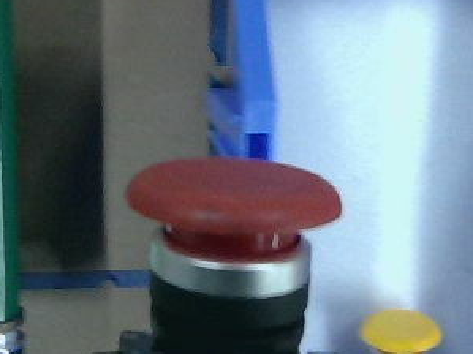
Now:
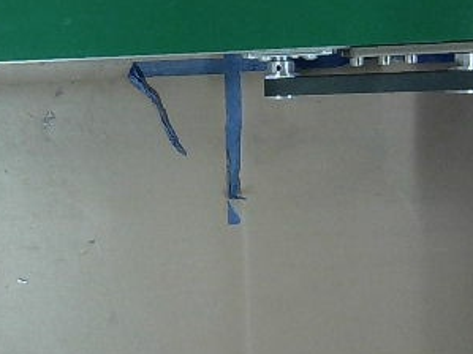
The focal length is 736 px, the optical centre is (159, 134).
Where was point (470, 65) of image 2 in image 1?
out of view
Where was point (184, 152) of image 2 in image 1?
out of view
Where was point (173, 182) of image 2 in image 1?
out of view
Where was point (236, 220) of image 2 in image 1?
out of view
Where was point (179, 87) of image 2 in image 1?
out of view
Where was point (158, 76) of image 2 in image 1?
out of view
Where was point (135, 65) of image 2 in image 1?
out of view
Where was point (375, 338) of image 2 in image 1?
out of view
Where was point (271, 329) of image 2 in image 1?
out of view
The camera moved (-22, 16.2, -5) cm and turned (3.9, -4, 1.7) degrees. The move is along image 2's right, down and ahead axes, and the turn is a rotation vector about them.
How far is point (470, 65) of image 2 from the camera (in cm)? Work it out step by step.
In image 1: out of view, so can't triangulate
Estimated depth ≈ 39.1 cm
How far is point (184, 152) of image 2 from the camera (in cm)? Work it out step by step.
In image 1: out of view, so can't triangulate
Estimated depth ≈ 46.9 cm
